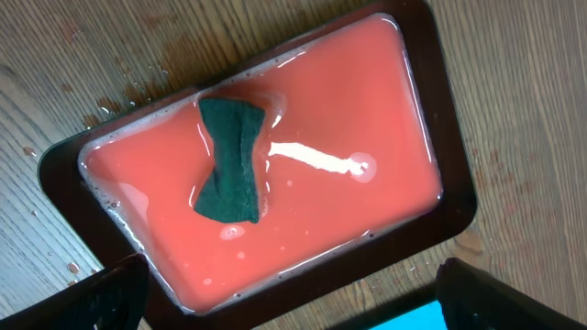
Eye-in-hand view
Which side of the fingers is the dark green sponge at (230, 159) on, and how far over, in mm?

left: 44

Looking at this photo, what's the depth of the dark green sponge at (230, 159), in mm? Leave out the unit.

205

